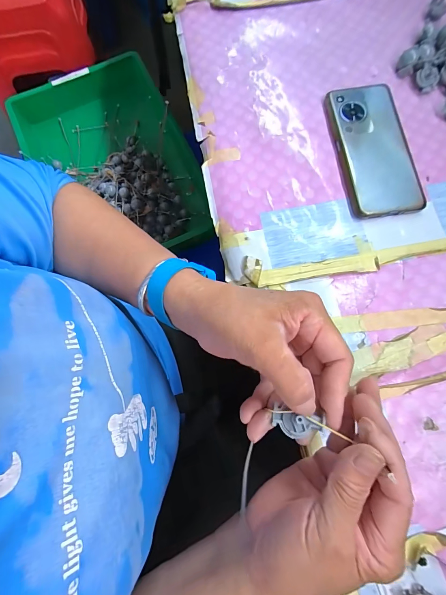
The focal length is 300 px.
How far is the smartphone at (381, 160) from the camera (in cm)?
34.0
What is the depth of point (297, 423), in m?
0.20
